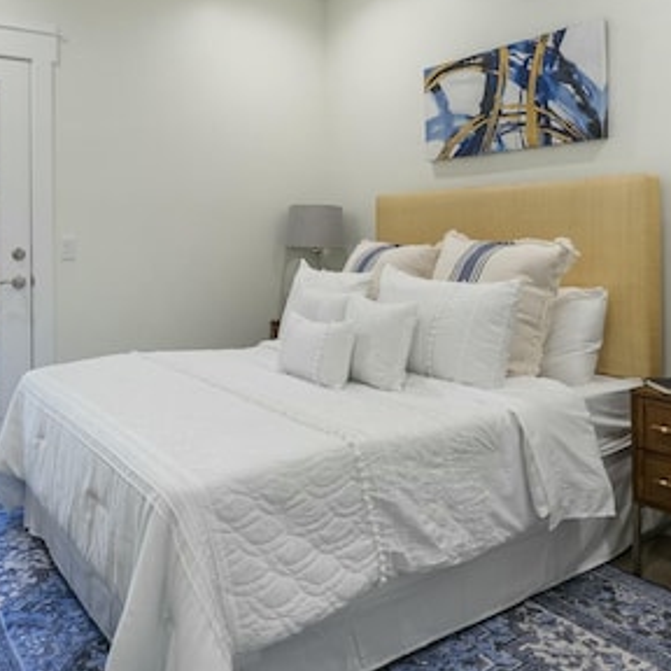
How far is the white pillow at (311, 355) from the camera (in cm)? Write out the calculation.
Endpoints: (279, 343), (352, 356)
True size ≈ 27.6 cm
Size in the image = sqrt((352 - 279)^2 + (356 - 343)^2) = 74 px
Focal length ≈ 680 px
Depth = focal length * true size / size in the image = 680 * 27.6 / 74 = 253.6 cm
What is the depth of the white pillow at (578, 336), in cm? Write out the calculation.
Endpoints: (586, 287), (566, 384)
True size ≈ 40.1 cm
Size in the image = sqrt((586 - 566)^2 + (384 - 287)^2) = 99 px
Depth = focal length * true size / size in the image = 680 * 40.1 / 99 = 275.4 cm
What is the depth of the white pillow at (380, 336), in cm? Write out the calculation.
Endpoints: (380, 301), (380, 390)
True size ≈ 32.7 cm
Size in the image = 390 - 301 = 89 px
Depth = focal length * true size / size in the image = 680 * 32.7 / 89 = 249.8 cm
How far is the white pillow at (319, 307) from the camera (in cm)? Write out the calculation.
Endpoints: (290, 300), (346, 309)
True size ≈ 22.8 cm
Size in the image = sqrt((346 - 290)^2 + (309 - 300)^2) = 57 px
Depth = focal length * true size / size in the image = 680 * 22.8 / 57 = 272.0 cm
